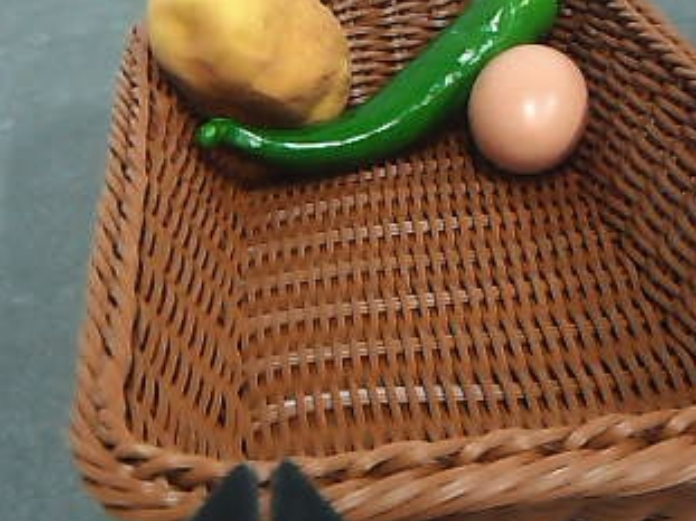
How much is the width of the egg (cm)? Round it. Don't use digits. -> four centimetres
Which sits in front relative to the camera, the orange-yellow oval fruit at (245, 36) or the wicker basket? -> the wicker basket
